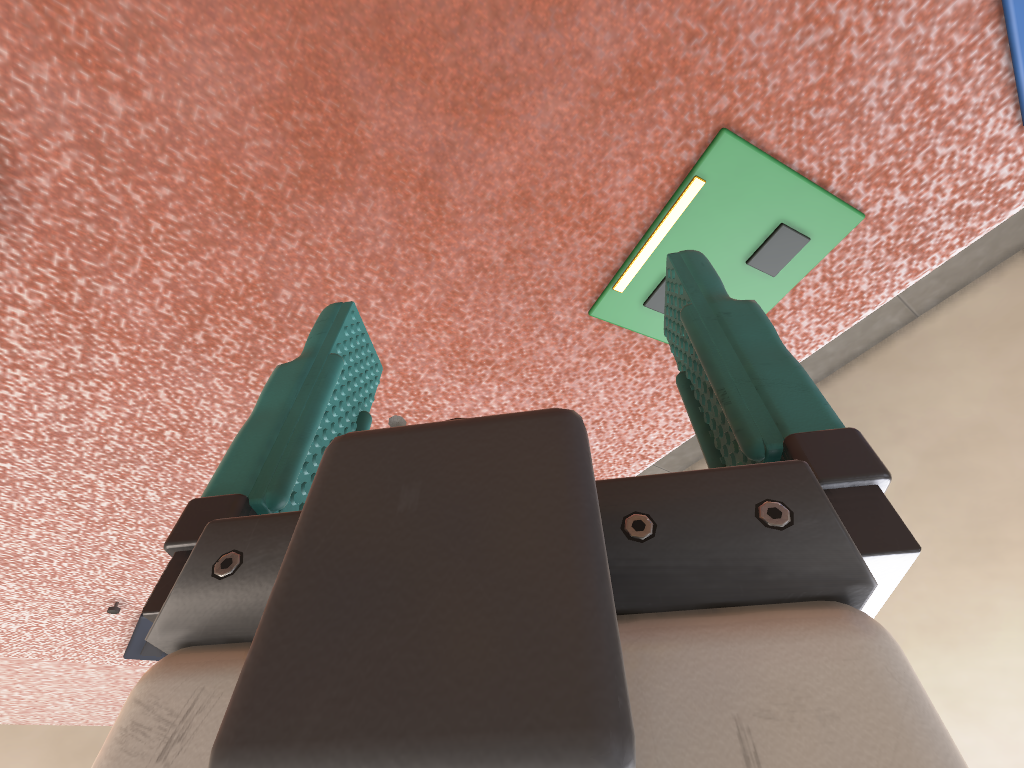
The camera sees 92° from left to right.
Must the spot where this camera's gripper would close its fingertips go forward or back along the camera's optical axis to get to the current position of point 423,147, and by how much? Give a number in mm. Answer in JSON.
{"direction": "forward", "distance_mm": 91}

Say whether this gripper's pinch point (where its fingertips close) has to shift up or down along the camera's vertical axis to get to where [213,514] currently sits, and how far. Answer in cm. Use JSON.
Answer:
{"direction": "down", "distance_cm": 4.6}

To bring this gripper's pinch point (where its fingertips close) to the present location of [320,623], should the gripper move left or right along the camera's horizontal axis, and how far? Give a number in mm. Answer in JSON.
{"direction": "left", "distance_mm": 16}

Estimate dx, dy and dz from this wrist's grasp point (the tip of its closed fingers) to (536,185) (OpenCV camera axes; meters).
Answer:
(0.013, -0.086, 0.110)

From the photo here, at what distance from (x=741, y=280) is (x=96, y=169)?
1.193 feet

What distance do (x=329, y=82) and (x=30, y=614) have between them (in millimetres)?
709

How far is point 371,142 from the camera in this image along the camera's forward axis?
243mm

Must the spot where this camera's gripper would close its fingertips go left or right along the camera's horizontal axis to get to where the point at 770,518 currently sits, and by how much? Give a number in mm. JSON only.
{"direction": "right", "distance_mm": 34}

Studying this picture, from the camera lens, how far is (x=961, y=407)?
1262 millimetres

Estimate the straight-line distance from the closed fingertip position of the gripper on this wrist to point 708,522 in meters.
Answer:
0.103

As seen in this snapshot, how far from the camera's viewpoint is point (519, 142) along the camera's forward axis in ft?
0.821

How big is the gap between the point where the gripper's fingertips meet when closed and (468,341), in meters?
0.187

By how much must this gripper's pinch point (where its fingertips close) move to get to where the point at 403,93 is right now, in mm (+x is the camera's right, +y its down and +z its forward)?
(-51, -114, 73)

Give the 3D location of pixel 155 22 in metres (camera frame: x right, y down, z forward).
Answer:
(-0.146, -0.148, 0.202)

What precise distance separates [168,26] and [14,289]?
18.5 centimetres

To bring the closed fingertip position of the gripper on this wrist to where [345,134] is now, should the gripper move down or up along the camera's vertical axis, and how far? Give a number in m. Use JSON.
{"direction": "up", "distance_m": 0.099}

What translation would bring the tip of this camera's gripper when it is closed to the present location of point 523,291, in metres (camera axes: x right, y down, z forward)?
(0.007, -0.038, 0.159)

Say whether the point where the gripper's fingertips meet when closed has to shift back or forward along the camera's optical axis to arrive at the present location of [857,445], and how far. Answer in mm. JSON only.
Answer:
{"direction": "back", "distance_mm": 76}

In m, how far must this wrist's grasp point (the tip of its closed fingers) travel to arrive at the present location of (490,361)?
0.201

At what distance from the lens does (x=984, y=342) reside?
1.272m
